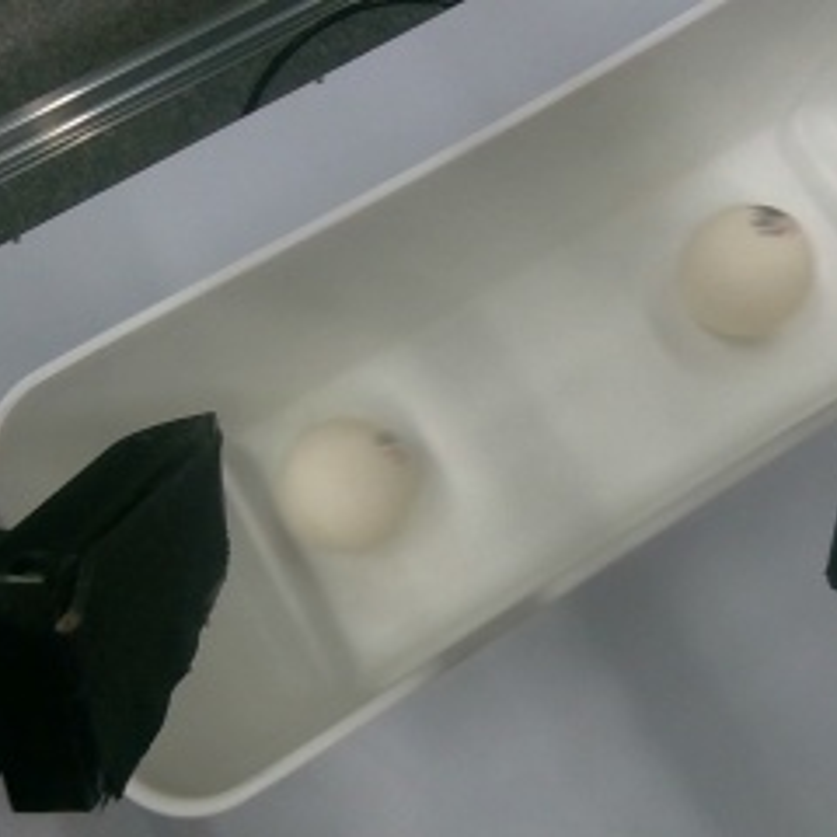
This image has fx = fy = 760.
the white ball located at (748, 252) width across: 3.9cm.
